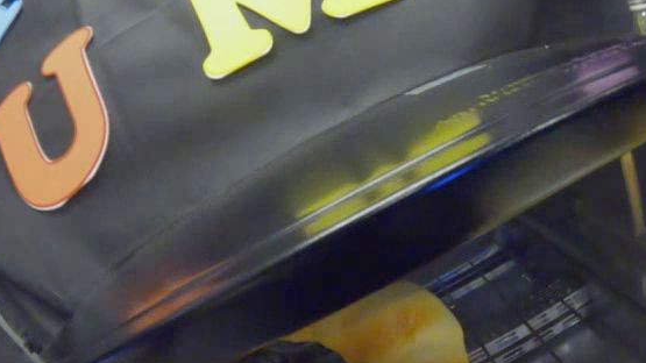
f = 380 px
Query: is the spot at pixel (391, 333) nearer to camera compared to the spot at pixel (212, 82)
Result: Yep
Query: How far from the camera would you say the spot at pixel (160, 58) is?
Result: 21.3 inches
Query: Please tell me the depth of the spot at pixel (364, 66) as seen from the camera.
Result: 21.6 inches
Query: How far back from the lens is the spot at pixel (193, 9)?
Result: 21.6 inches
